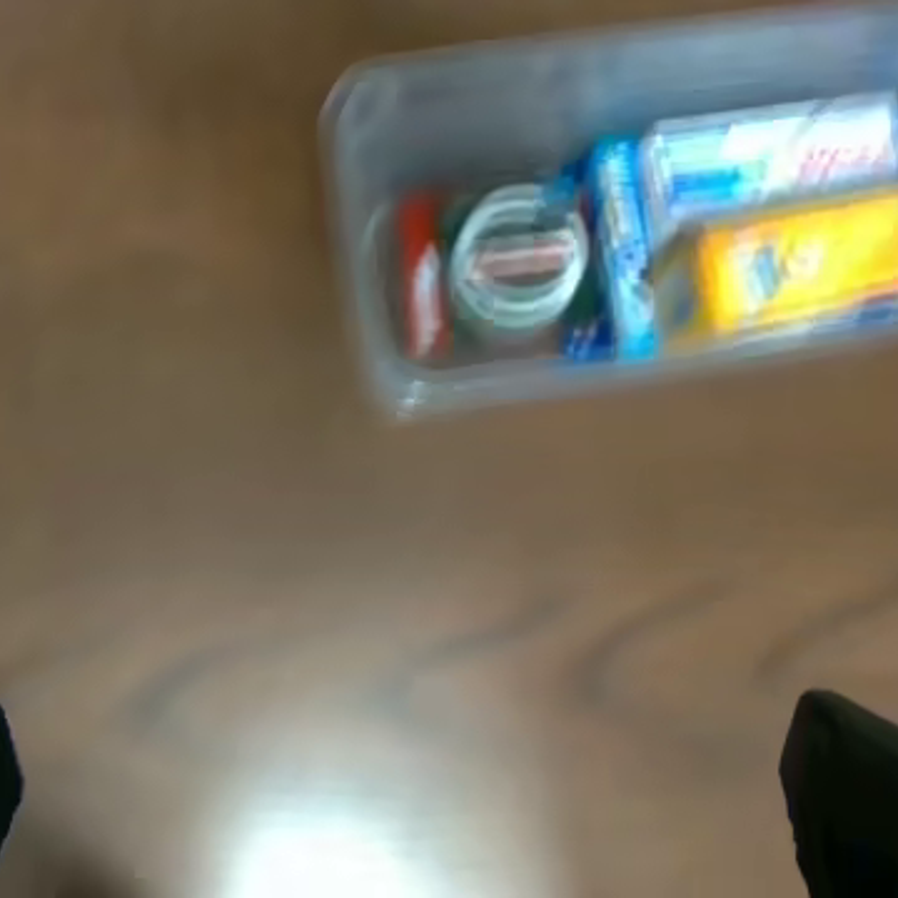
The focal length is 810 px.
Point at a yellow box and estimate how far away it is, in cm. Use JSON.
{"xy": [777, 270], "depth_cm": 32.8}
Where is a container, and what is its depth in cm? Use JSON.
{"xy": [470, 115], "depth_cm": 34.5}
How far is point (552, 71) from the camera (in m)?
0.325
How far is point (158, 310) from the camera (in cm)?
39.7
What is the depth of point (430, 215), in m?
0.375
